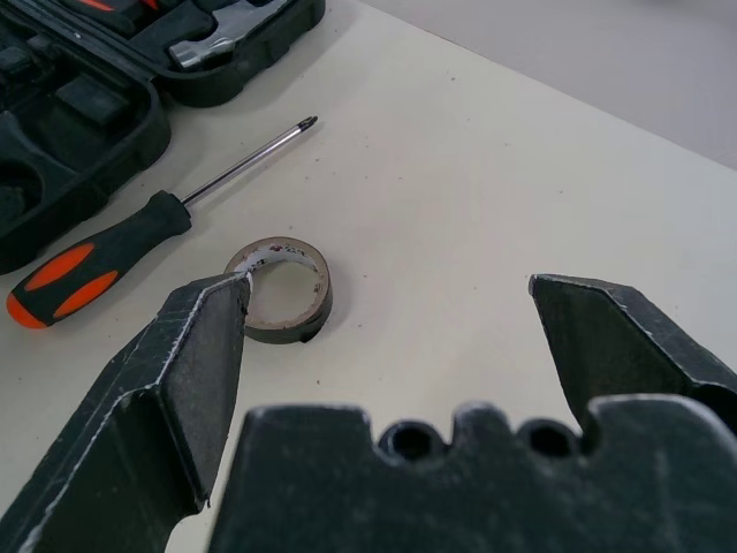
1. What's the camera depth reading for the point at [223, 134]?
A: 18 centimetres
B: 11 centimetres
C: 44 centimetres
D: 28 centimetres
D
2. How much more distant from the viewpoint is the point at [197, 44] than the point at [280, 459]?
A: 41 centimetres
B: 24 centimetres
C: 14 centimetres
B
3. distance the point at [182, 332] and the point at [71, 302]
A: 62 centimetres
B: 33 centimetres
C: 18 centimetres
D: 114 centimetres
C
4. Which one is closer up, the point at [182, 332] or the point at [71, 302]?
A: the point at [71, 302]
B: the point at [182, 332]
B
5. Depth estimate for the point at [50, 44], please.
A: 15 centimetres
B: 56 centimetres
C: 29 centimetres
C
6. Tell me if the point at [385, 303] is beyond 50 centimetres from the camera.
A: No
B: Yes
A
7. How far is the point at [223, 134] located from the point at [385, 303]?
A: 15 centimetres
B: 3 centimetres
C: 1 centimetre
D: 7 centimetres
A
